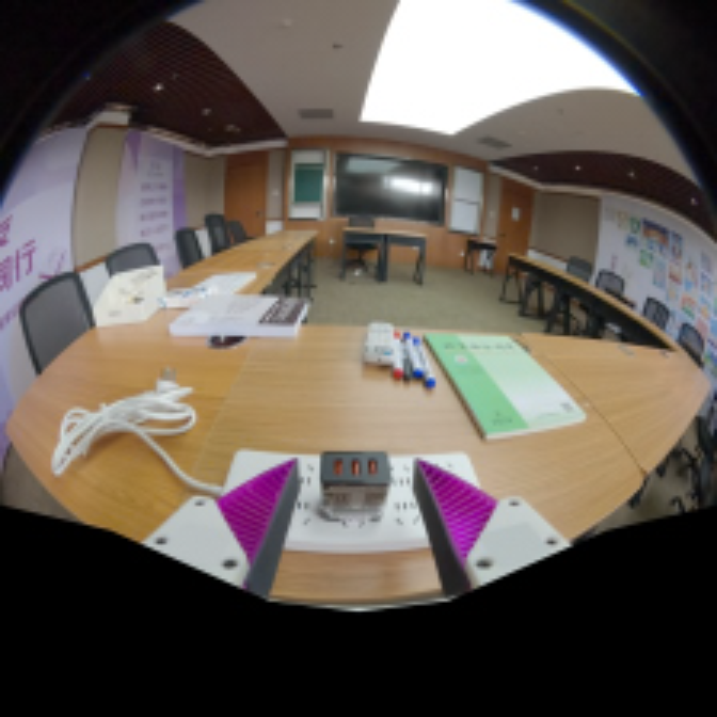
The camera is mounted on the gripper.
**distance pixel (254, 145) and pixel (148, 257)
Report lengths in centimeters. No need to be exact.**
457 cm

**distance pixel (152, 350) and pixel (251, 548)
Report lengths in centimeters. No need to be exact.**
53 cm

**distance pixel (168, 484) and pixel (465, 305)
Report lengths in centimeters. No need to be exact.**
353 cm

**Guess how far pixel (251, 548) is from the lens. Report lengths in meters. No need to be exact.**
About 0.07 m from the camera.

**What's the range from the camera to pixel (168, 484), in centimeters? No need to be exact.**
21 cm.

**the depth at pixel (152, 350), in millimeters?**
Roughly 442 mm.

